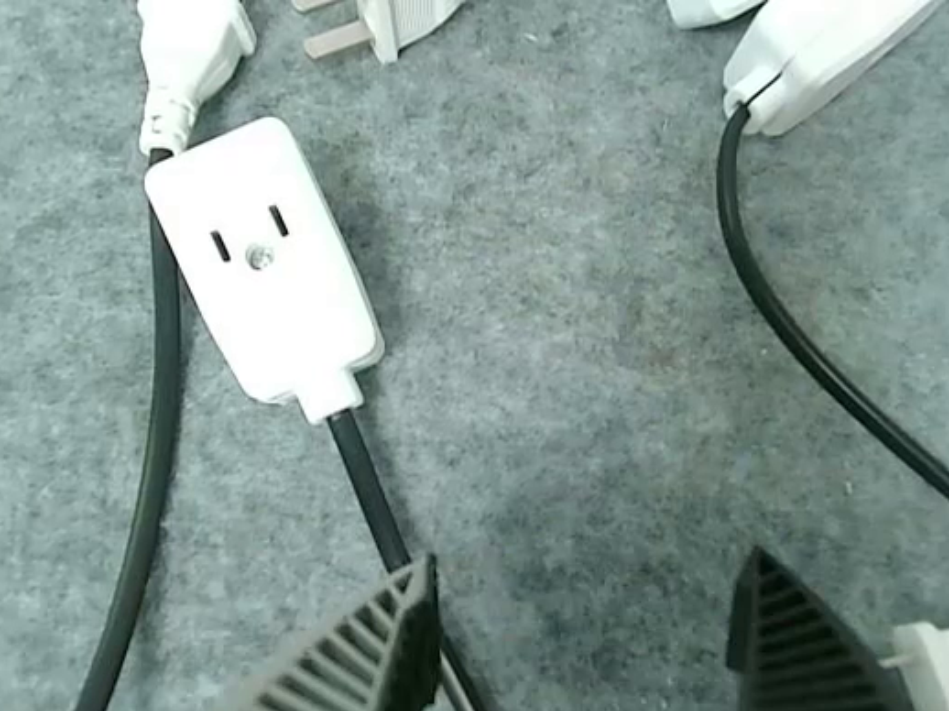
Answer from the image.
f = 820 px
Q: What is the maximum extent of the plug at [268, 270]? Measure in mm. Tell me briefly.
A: It's about 56 millimetres long.
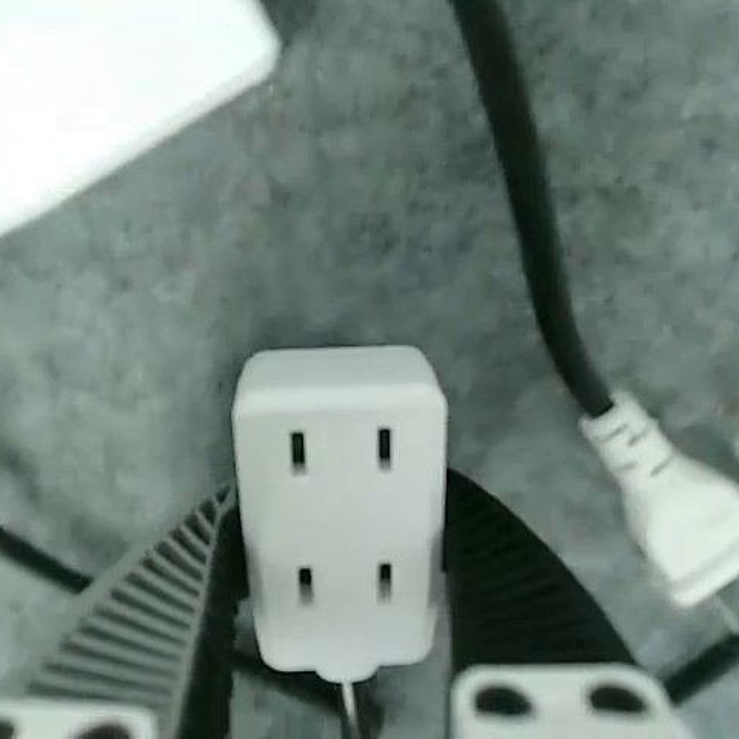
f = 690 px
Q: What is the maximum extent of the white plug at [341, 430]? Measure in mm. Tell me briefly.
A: It's about 53 millimetres long.
